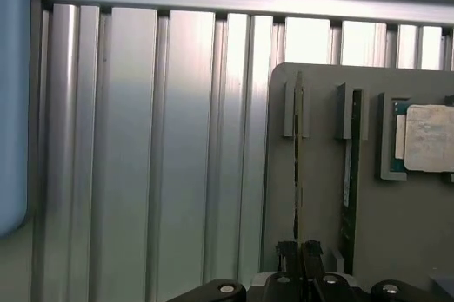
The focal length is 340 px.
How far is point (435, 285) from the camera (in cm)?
23.0
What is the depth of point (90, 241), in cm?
23.5
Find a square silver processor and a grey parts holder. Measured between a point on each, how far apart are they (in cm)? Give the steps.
Square silver processor: pixel (436, 141), depth ≈ 22.2 cm
Grey parts holder: pixel (423, 226), depth ≈ 23.5 cm
Difference across the image ≈ 5.9 cm
Depth difference = 23.5 − 22.2 = 1.3 cm
Total distance = √(difference across the image² + depth difference²) = √(5.9² + 1.3²) = 6.0 cm
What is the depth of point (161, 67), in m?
0.236
